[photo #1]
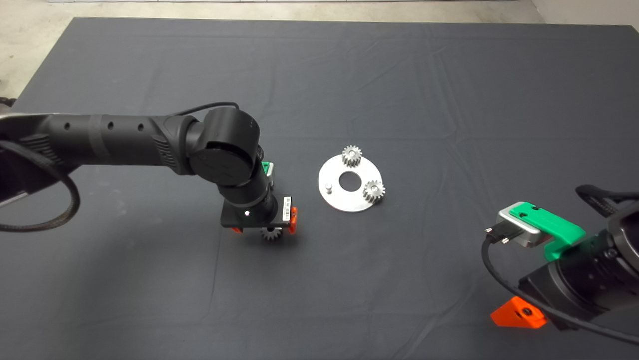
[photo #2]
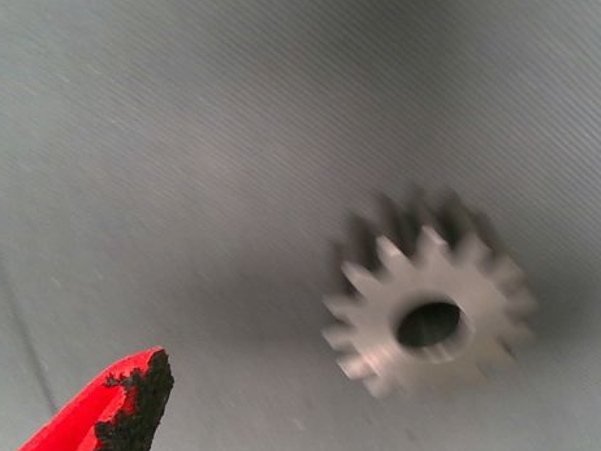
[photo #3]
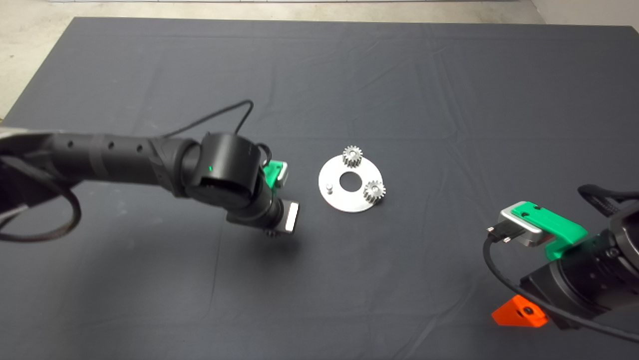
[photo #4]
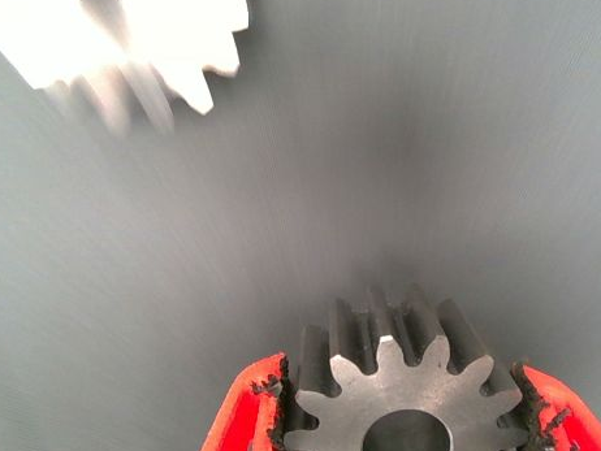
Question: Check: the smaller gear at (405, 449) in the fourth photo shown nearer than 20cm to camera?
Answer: yes

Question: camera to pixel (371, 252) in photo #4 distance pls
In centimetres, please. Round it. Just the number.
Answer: 14

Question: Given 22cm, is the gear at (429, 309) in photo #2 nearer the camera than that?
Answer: yes

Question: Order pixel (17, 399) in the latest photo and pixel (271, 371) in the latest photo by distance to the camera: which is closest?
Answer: pixel (271, 371) in the latest photo

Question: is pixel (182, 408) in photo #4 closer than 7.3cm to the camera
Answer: no

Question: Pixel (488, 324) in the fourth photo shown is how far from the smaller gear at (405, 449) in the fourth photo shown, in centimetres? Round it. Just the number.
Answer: 7

